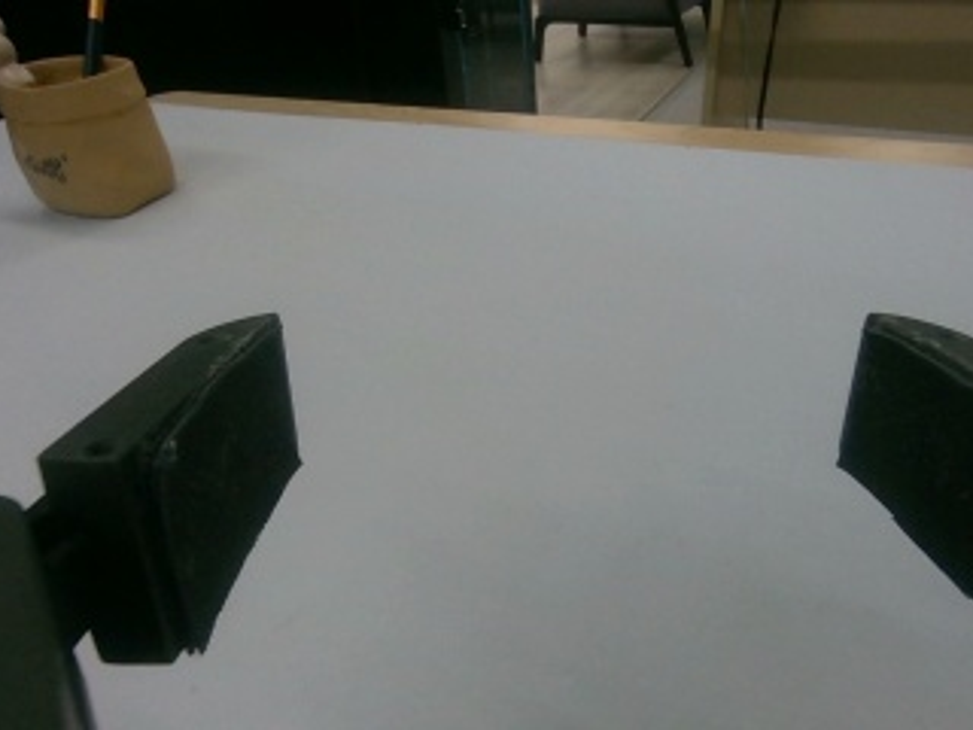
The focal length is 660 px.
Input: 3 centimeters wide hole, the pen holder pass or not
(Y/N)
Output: N
